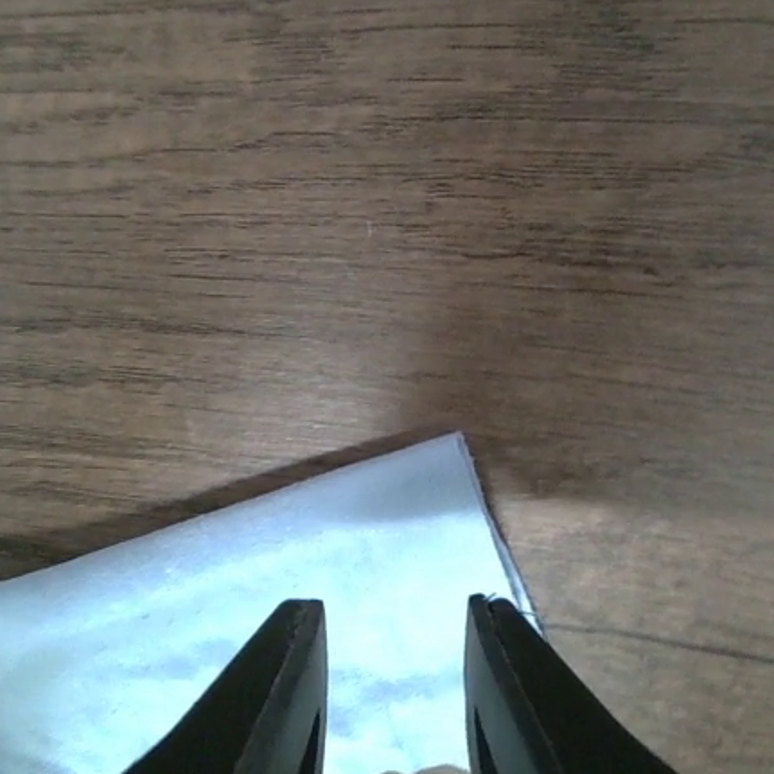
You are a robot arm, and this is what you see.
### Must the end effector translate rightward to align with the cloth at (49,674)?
no

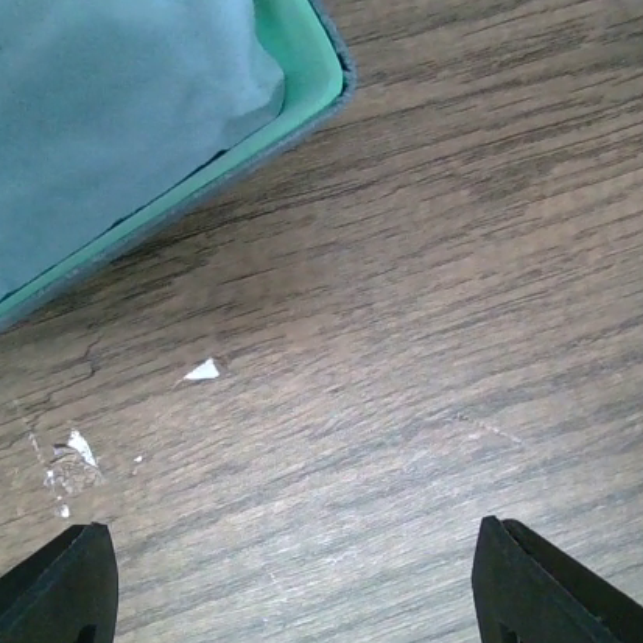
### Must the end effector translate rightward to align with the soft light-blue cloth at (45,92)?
no

